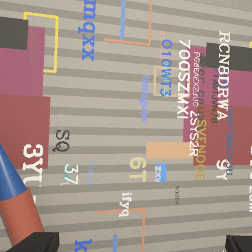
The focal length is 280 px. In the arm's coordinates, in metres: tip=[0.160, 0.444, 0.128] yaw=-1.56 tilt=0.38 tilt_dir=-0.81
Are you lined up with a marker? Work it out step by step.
Marker: pixel (16, 202)
Going straight down, the gripper lands at: (105, 189)
Error right in the image ≈ -0.051 m
Error up in the image ≈ 0.000 m
Image right, in the arm's axes = (cos(yaw), sin(yaw)) = (cos(-1.56), sin(-1.56)) = (0.011, -1.000)
Image up, in the arm's axes = (-sin(yaw), cos(yaw)) = (1.000, 0.011)
Move = error right * image right + error up * image up = -0.051 * (0.011, -1.000) + 0.000 * (1.000, 0.011) = (-0.001, 0.051) m
New position = tip + move = (0.160, 0.444) + (-0.001, 0.051) = (0.159, 0.495) m
Distance to move = sqrt((-0.001)^2 + 0.051^2) = 0.051 m
Lined up (within 0.02 m)? 0.051 >= 0.02, so no
